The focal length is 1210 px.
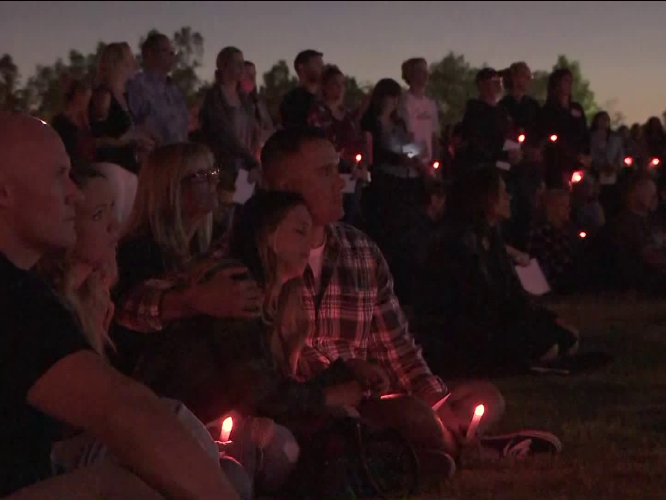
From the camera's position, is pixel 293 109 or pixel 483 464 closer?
pixel 483 464

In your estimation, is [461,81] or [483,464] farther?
[461,81]

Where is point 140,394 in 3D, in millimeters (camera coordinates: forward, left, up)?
(2039, 324, -243)

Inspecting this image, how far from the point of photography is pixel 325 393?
4.25 metres

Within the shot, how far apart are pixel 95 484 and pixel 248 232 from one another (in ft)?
6.81

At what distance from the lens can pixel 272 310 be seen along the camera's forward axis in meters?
4.21

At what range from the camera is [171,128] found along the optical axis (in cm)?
814

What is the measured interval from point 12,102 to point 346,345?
23413mm

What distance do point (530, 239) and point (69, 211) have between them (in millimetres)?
8830

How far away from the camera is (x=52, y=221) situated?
2236mm

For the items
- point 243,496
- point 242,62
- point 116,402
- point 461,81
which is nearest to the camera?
point 116,402

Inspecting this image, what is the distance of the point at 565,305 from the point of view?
10.1 meters

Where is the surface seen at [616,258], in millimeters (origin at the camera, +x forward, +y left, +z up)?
(10790, -2519, -72)

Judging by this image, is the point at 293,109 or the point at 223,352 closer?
the point at 223,352

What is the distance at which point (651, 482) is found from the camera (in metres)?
4.41

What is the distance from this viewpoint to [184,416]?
2.56 meters

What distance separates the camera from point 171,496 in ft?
6.86

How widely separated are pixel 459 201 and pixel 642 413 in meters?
1.94

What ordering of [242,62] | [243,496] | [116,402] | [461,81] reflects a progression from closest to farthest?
1. [116,402]
2. [243,496]
3. [242,62]
4. [461,81]

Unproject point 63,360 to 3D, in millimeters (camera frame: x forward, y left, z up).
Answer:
(1986, 443, -181)

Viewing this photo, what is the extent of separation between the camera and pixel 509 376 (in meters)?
6.94

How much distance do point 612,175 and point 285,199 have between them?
10.7m

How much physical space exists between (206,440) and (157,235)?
74.7 inches
